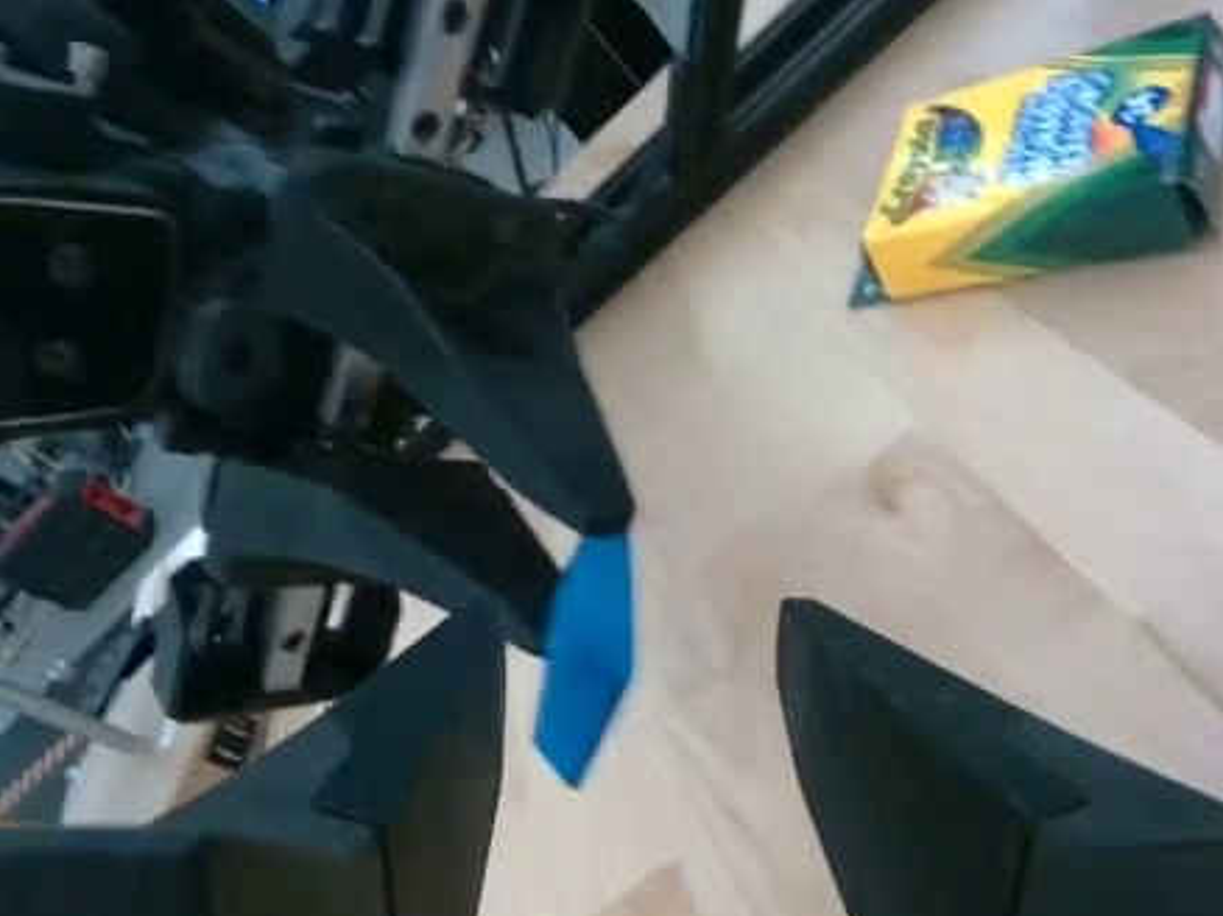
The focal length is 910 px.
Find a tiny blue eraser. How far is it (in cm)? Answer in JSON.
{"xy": [590, 643], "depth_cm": 12.1}
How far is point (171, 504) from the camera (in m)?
3.534
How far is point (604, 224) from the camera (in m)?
0.471
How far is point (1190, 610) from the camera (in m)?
0.214
